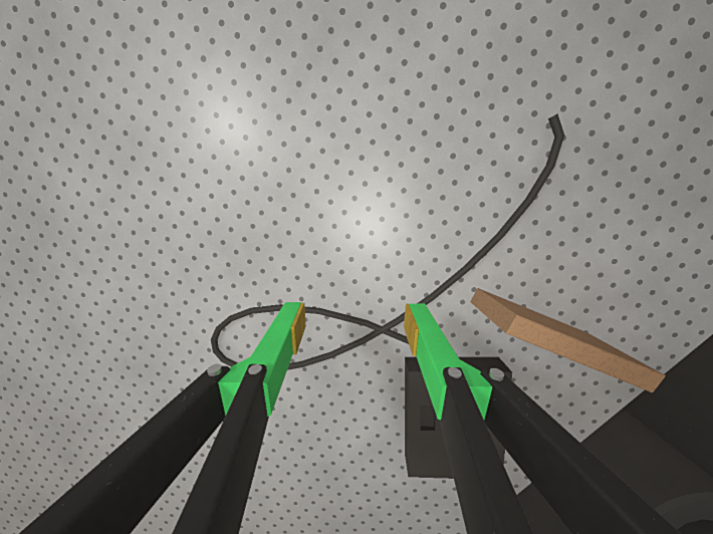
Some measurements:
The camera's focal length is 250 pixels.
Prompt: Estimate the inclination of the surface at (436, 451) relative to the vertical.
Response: 90°

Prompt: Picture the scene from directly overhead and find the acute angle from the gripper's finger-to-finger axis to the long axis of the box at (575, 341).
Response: 21°

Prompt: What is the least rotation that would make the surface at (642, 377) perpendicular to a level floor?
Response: 90°

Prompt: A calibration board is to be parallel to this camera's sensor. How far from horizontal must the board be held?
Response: 12°

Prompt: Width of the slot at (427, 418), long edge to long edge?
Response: 1 centimeter

